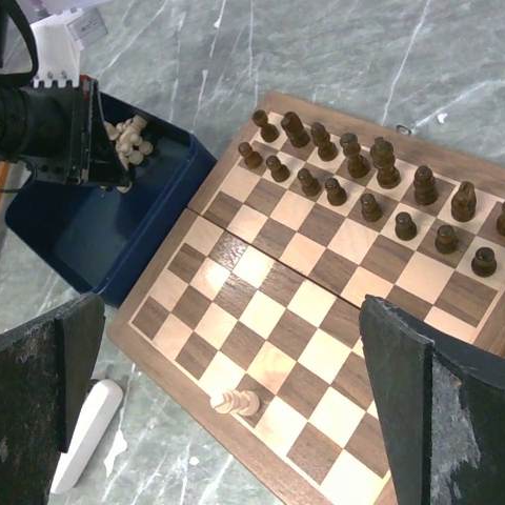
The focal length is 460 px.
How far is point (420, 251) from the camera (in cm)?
33.6
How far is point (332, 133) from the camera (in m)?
0.403
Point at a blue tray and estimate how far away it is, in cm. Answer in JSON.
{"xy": [96, 230], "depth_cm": 51.4}
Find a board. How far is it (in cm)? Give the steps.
Location: (235, 320)
Edges: (230, 451), (433, 145)
Span in pixels = sqrt((433 - 230)^2 + (451 - 145)^2) = 367 px
True span ≈ 28.5 cm
Depth = focal length * true span / span in pixels = 460 * 28.5 / 367 = 35.7 cm
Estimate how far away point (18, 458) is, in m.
0.095
